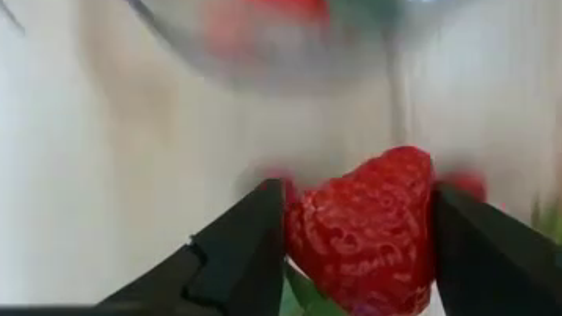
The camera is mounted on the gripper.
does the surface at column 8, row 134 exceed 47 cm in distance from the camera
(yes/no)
no
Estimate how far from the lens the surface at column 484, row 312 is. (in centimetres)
Around 7.7 cm.
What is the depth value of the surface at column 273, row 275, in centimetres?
I'd estimate 8.8 cm.
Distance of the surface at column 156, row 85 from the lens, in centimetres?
19.5 cm.
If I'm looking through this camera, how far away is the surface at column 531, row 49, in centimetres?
The camera is 17.4 cm from the surface at column 531, row 49.
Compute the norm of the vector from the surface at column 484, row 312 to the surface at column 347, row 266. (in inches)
Around 0.9 in.
